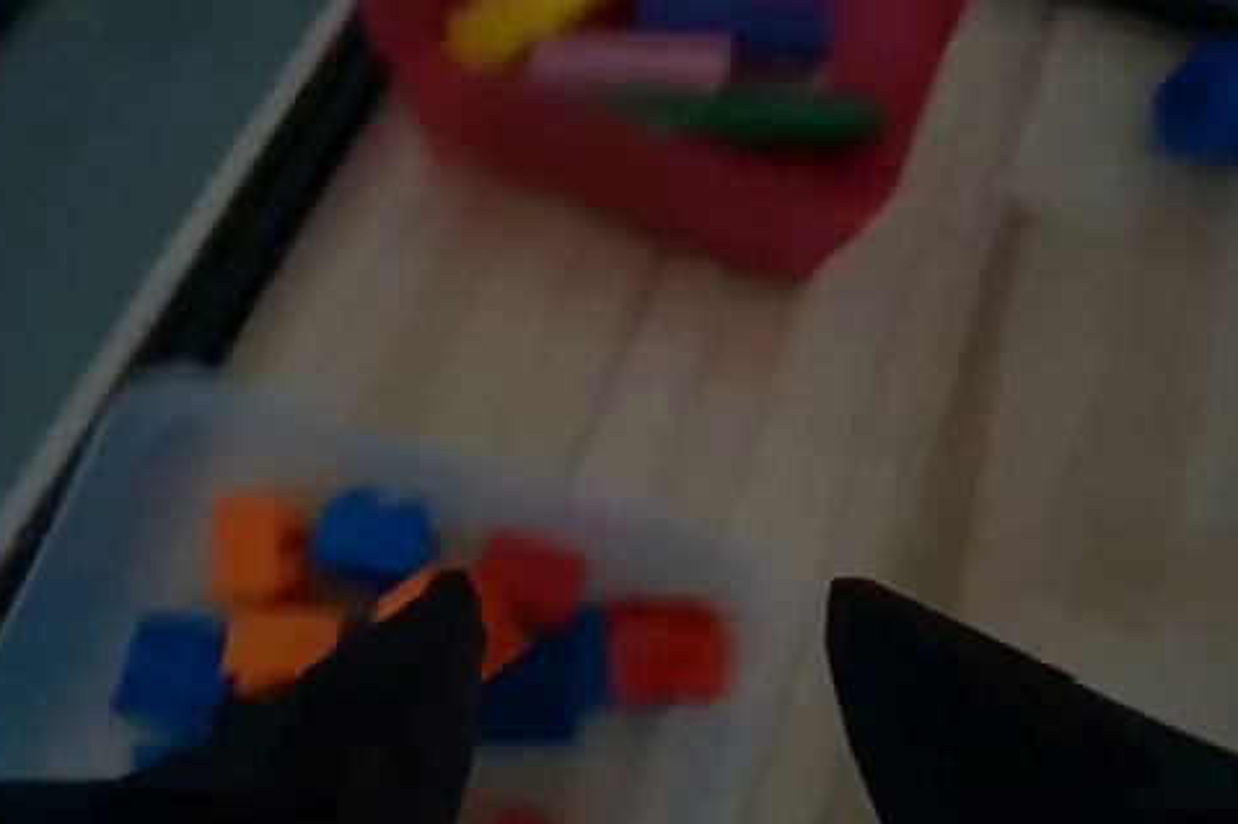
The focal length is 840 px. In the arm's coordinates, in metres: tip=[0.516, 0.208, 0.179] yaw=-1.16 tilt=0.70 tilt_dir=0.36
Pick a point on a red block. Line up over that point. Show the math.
Red block: pixel (529, 568)
Spot straight below the gripper: (605, 711)
Gap right in the picture ≈ -0.023 m
Gap up in the picture ≈ 0.040 m
Picture right, in the arm's axes = (cos(yaw), sin(yaw)) = (cos(-1.16), sin(-1.16)) = (0.399, -0.917)
Picture up, in the arm's axes = (-sin(yaw), cos(yaw)) = (0.917, 0.399)
Move = gap right * picture right + gap up * picture up = -0.023 * (0.399, -0.917) + 0.040 * (0.917, 0.399) = (0.028, 0.037) m
Goal = tip + move = (0.516, 0.208) + (0.028, 0.037) = (0.544, 0.245) m
Distance to move = sqrt(0.028^2 + 0.037^2) = 0.046 m
Lined up before moving (within 0.02 m)? 0.046 >= 0.02, so no
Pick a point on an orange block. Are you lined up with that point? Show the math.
Orange block: pixel (260, 571)
Spot straight below the gripper: (605, 711)
Gap right in the picture ≈ -0.101 m
Gap up in the picture ≈ 0.038 m
Picture right, in the arm's axes = (cos(yaw), sin(yaw)) = (cos(-1.16), sin(-1.16)) = (0.399, -0.917)
Picture up, in the arm's axes = (-sin(yaw), cos(yaw)) = (0.917, 0.399)
Move = gap right * picture right + gap up * picture up = -0.101 * (0.399, -0.917) + 0.038 * (0.917, 0.399) = (-0.005, 0.108) m
Goal = tip + move = (0.516, 0.208) + (-0.005, 0.108) = (0.511, 0.316) m
Distance to move = sqrt((-0.005)^2 + 0.108^2) = 0.108 m
Lined up (within 0.02 m)? 0.108 >= 0.02, so no
